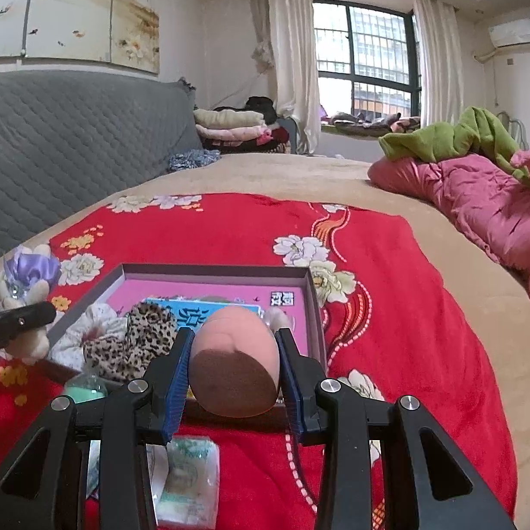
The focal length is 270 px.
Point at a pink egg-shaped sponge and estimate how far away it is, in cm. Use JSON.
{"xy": [235, 357], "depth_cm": 9.4}
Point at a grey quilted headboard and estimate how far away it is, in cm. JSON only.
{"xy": [21, 185], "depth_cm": 56.5}
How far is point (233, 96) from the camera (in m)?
2.389
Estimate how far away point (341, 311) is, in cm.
31.9
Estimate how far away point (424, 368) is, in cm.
22.5
